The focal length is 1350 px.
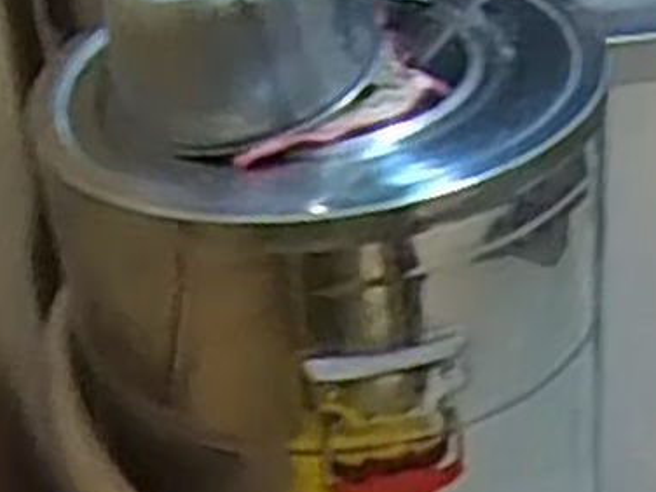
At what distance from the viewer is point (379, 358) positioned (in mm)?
788

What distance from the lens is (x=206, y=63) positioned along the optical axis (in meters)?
0.785

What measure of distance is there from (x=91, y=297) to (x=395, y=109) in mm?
232

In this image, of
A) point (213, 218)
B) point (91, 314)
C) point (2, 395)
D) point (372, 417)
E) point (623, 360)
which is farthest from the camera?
point (623, 360)

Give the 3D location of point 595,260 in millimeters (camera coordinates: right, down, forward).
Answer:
(172, 10, 887)

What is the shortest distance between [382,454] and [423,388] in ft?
0.184

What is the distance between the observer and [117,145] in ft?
2.897

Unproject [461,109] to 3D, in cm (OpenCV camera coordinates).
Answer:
(8.1, -8.4, 83.4)

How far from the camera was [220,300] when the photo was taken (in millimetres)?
764

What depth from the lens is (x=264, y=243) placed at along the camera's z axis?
73.9 cm

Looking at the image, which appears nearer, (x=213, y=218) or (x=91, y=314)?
(x=213, y=218)

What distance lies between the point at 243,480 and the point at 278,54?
0.893 feet

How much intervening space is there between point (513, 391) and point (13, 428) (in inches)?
17.90

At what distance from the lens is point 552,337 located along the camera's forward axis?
2.810 feet

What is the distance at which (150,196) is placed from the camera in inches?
30.21

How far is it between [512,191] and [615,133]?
444 millimetres

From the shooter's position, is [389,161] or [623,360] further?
[623,360]

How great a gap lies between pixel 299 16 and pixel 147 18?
0.310ft

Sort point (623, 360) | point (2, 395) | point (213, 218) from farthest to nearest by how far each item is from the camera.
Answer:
point (623, 360) → point (2, 395) → point (213, 218)

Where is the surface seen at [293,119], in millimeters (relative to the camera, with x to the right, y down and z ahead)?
(-20, -76, 812)

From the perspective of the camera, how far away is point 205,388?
81.4 cm

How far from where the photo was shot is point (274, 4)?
31.23 inches
